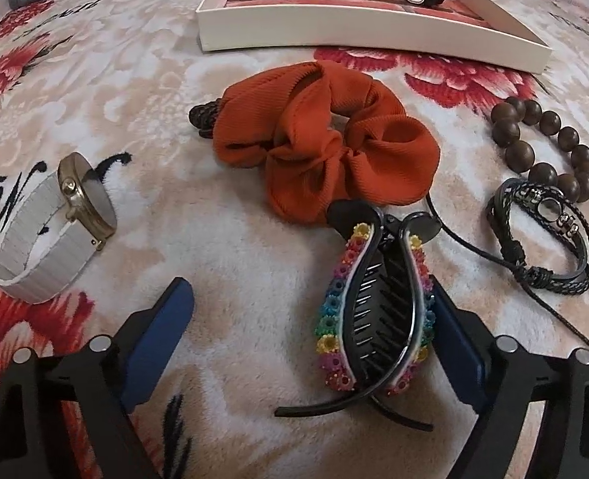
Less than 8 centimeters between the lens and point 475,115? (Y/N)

N

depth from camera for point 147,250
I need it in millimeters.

That's 124 millimeters.

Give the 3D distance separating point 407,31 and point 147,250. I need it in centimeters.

They're about 23.4 centimeters apart.

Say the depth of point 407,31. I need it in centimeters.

It's 19.0 centimeters away.

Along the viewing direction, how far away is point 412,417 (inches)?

Maybe 3.6 inches.

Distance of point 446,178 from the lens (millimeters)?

It's about 142 millimeters away.

